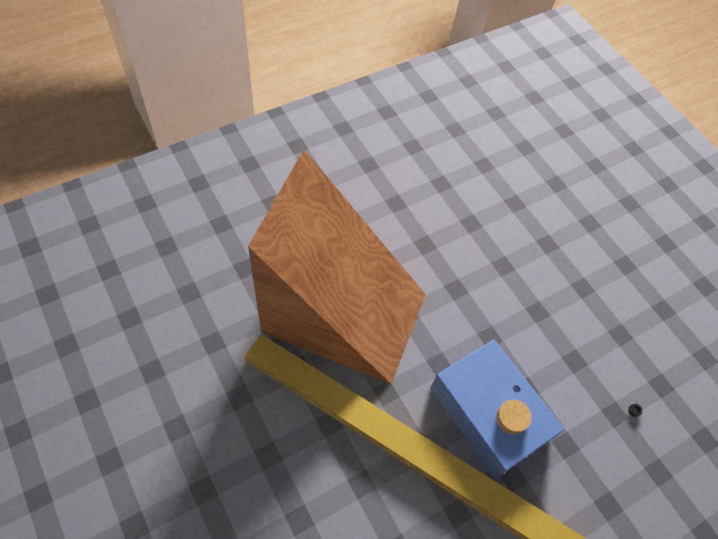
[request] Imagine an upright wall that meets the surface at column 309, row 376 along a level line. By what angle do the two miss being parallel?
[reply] 90°
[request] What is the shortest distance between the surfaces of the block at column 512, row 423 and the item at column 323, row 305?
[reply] 3cm
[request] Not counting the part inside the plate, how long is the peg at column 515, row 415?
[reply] 1cm
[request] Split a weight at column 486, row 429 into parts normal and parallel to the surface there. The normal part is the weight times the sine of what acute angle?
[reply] 89°
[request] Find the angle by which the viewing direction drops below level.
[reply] 60°
